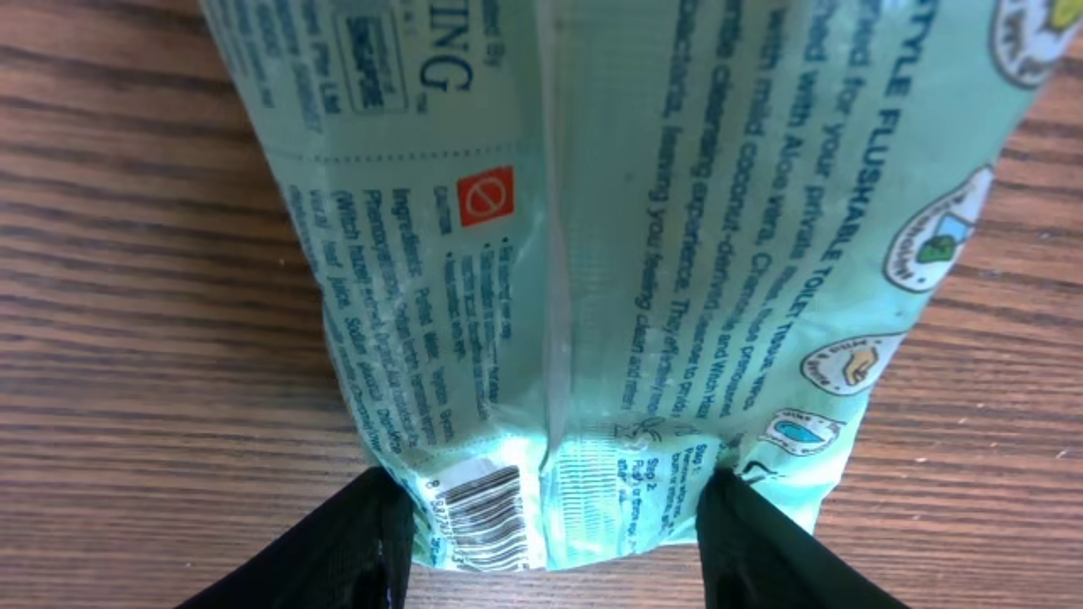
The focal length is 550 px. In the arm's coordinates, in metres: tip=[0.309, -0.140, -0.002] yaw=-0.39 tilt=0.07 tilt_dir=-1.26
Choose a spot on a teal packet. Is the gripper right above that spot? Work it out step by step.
Teal packet: pixel (633, 197)
Going straight down, the gripper lands at: (538, 500)
Offset right in the image ~ 0.009 m
Offset up in the image ~ 0.058 m
Image right, in the arm's axes = (cos(yaw), sin(yaw)) = (cos(-0.39), sin(-0.39)) = (0.925, -0.380)
Image up, in the arm's axes = (-sin(yaw), cos(yaw)) = (0.380, 0.925)
Move = offset right * image right + offset up * image up = 0.009 * (0.925, -0.380) + 0.058 * (0.380, 0.925) = (0.030, 0.050) m
New position = tip + move = (0.309, -0.140) + (0.030, 0.050) = (0.339, -0.090) m
Distance to move = sqrt(0.030**2 + 0.050**2) = 0.058 m
Lined up (within 0.02 m)? 0.058 >= 0.02, so no
